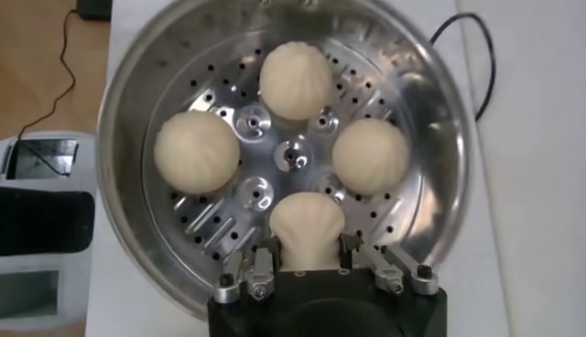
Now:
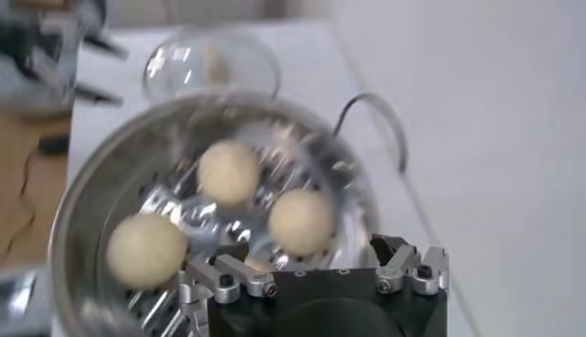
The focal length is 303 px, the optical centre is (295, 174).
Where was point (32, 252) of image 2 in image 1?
[75, 120]
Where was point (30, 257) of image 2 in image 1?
[74, 124]
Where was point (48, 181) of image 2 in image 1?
[88, 48]
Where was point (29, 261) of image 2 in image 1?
[73, 128]
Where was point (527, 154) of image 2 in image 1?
out of view
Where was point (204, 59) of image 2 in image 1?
out of view
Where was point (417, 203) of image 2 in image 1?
[487, 159]
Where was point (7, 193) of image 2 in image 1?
[49, 53]
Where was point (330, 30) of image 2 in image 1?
out of view
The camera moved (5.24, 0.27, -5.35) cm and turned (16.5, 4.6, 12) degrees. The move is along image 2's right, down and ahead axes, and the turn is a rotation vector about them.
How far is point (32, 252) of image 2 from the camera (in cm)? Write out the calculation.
In image 1: (75, 120)
Lens distortion: small
Without the rotation = (75, 120) rotated by (-16.5, -4.6, -12) degrees = (35, 260)
Disparity in y = 260 − 252 = 8 px, too small to triangulate
Depth by eye ≈ 110.1 cm
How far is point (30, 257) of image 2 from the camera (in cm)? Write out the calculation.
In image 1: (74, 124)
Lens distortion: small
Without the rotation = (74, 124) rotated by (-16.5, -4.6, -12) degrees = (34, 265)
Disparity in y = 265 − 257 = 8 px, too small to triangulate
Depth by eye ≈ 109.2 cm
